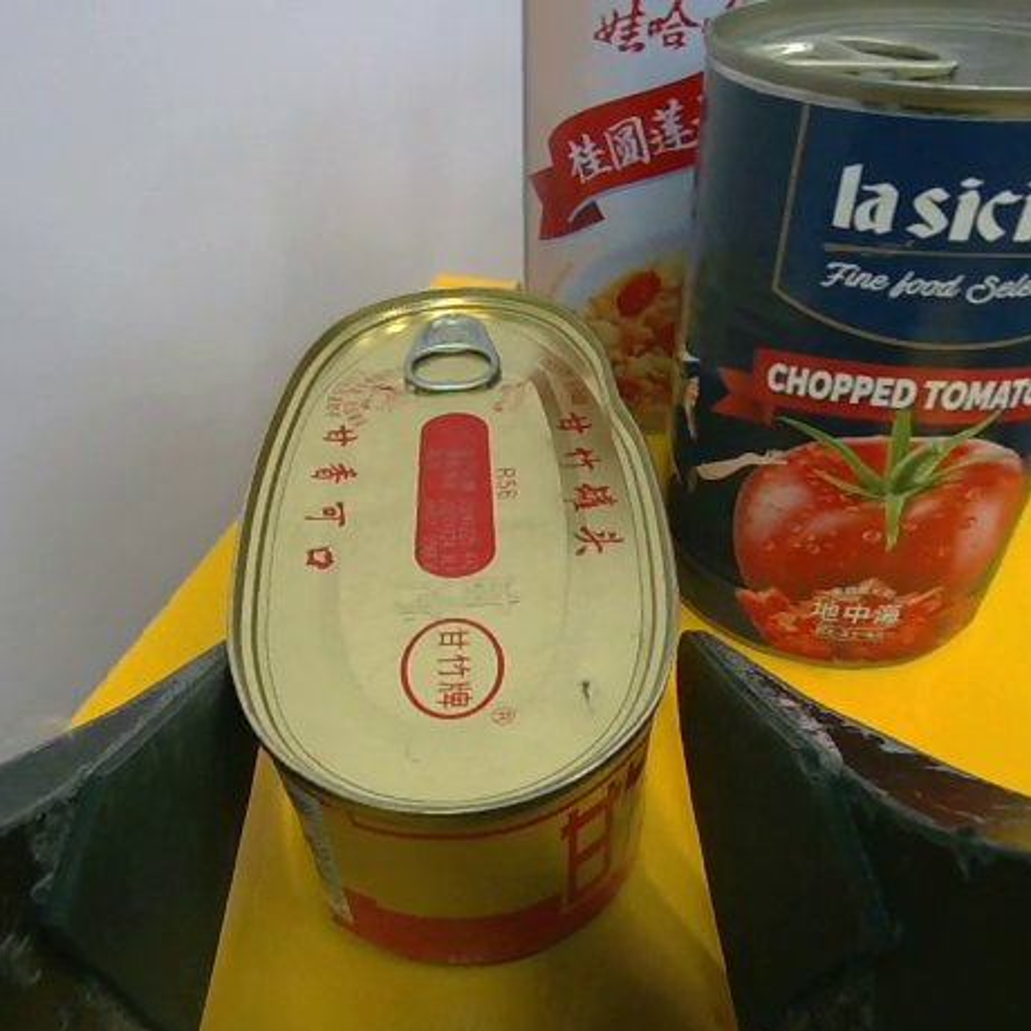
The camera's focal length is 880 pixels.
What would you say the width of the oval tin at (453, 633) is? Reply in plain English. Best guess: 6 cm.
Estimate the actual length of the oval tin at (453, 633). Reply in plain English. It measures roughly 11 cm.
